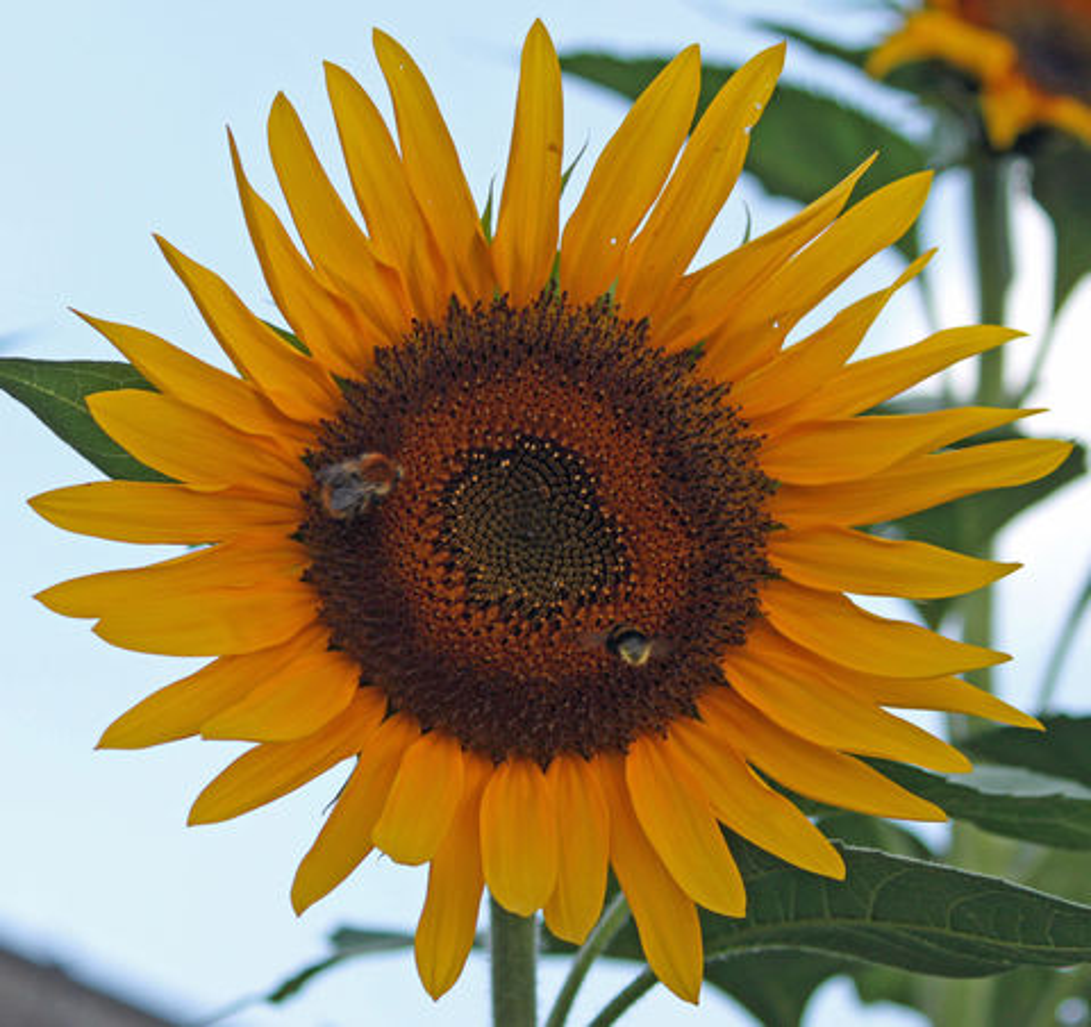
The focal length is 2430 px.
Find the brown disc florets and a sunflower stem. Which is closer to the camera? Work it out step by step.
Brown disc florets: pixel (537, 530), depth ~ 48.5 cm
Sunflower stem: pixel (987, 364), depth ~ 70.7 cm
Compare the depths: 48.5 < 70.7
Answer: brown disc florets
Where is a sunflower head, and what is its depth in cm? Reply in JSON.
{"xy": [542, 514], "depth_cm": 48.5}
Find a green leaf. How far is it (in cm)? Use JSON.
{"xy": [785, 130], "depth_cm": 68.2}
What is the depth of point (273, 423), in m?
0.47
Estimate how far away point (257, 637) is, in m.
0.46
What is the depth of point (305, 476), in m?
0.48
